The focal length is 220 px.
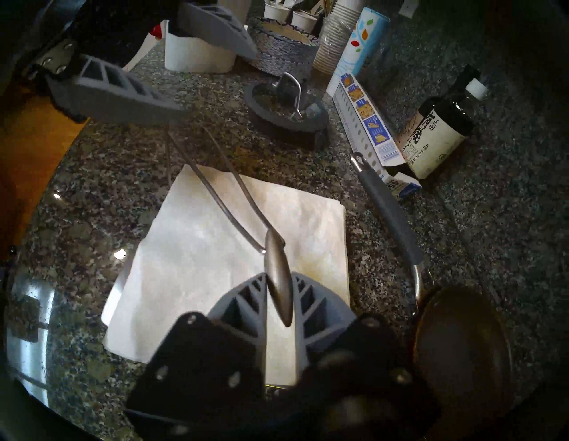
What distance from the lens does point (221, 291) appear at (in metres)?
0.152

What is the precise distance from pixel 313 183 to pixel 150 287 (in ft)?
0.799

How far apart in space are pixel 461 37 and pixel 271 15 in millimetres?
586

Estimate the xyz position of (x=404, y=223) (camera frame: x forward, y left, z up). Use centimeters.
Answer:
(22.9, -13.6, -0.6)

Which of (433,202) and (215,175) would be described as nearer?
(215,175)

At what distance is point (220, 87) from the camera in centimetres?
39.3

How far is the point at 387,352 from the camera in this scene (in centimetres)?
6.0

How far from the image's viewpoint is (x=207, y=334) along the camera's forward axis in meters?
0.068

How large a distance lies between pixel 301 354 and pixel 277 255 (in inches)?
2.54

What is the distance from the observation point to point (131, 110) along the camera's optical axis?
0.094 meters

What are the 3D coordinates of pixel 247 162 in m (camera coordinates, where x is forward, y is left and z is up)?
(0.298, 0.046, 0.079)

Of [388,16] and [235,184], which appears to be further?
[388,16]

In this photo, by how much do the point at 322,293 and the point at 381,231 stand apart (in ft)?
0.780

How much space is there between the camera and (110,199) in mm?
209

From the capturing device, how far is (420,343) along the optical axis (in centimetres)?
20.2

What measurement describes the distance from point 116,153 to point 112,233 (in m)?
0.116

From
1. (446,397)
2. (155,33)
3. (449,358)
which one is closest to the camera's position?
(446,397)

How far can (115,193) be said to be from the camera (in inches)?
8.45

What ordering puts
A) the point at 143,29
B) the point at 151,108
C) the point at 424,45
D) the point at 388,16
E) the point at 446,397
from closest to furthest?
1. the point at 151,108
2. the point at 143,29
3. the point at 446,397
4. the point at 424,45
5. the point at 388,16

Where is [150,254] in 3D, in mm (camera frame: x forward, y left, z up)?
(152, 96, -27)

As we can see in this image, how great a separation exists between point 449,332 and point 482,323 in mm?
59

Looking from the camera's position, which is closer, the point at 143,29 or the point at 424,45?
the point at 143,29

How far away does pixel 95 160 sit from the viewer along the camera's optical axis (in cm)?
22.8
